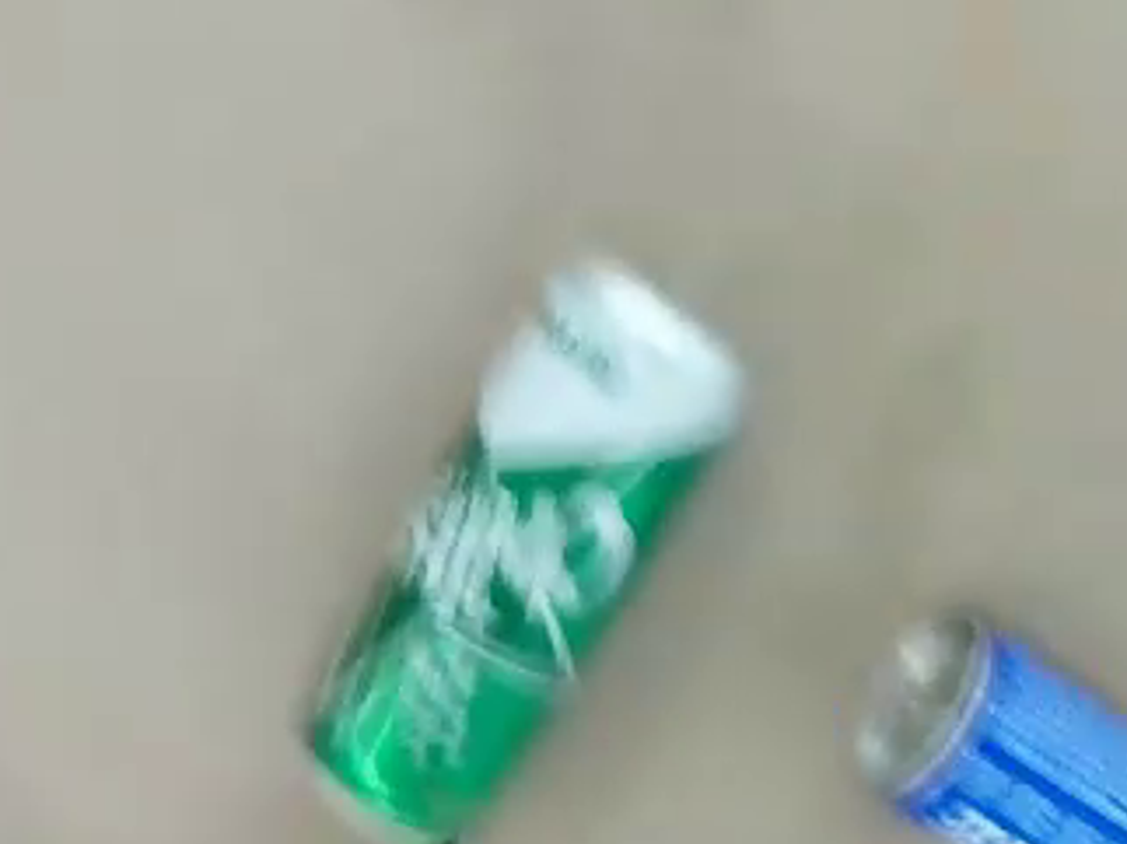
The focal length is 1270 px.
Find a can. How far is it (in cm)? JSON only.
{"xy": [607, 411], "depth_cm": 26.7}
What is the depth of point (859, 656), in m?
0.342
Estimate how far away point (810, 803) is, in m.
0.349
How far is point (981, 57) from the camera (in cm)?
31.3
